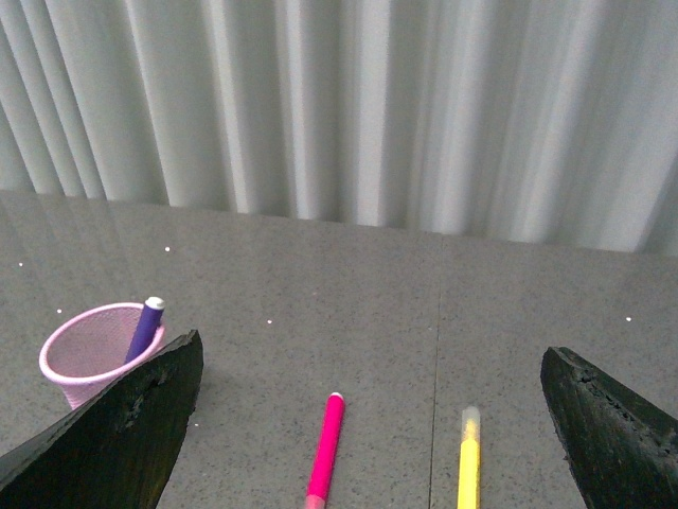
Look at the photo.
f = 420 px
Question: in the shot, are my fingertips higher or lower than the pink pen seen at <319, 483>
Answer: higher

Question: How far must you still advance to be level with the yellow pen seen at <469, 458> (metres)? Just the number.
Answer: 0.128

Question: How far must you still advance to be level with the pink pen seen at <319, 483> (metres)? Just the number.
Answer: 0.110

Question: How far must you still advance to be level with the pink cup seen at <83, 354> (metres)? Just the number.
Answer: 0.182

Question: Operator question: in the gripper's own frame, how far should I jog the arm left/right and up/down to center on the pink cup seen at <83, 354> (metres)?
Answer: left by 0.219 and down by 0.170

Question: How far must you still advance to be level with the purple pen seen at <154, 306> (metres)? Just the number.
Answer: 0.182

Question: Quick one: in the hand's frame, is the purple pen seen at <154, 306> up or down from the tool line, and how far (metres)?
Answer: down by 0.121

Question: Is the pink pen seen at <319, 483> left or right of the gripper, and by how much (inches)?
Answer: left by 0.9

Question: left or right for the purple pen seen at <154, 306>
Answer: left

